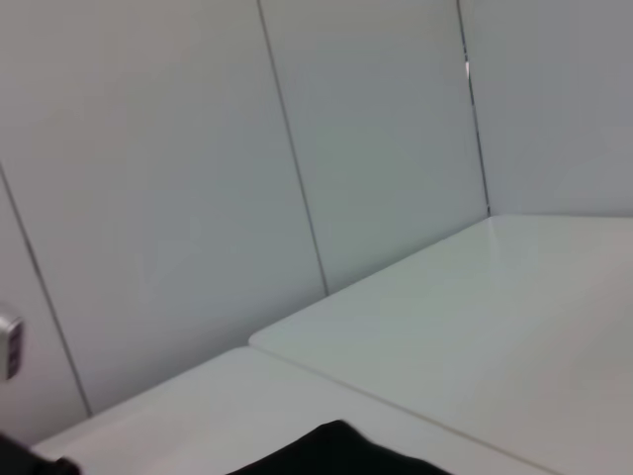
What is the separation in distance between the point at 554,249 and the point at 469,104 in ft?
1.13

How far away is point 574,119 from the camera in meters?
1.00

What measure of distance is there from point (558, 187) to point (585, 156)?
78mm

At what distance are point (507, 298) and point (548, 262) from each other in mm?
133

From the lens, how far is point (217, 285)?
0.91 metres

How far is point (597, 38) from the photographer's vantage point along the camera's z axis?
0.93 metres

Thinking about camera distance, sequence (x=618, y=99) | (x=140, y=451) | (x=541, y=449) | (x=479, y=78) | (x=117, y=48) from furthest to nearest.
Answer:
(x=479, y=78), (x=618, y=99), (x=117, y=48), (x=140, y=451), (x=541, y=449)

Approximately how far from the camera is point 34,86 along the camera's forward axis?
2.440 feet

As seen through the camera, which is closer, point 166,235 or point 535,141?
point 166,235

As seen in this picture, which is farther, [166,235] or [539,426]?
[166,235]

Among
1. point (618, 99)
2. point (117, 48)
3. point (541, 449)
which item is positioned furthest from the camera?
point (618, 99)

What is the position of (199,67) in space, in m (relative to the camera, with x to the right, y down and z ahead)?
(-0.174, -0.242, 0.849)

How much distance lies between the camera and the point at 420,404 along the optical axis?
60.6 cm

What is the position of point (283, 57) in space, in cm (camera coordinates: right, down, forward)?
(-6.0, -27.7, 91.6)

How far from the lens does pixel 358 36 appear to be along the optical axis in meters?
0.98

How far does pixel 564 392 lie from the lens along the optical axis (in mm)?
568

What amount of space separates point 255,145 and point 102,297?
1.019 ft

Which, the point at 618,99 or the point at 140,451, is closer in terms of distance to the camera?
the point at 140,451

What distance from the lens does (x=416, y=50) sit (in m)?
1.05

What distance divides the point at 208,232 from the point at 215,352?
0.610 ft

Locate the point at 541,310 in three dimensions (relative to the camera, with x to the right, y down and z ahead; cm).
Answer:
(27.2, 8.8, 74.8)

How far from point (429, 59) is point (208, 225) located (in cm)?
50.2

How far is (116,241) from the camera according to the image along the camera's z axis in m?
0.82
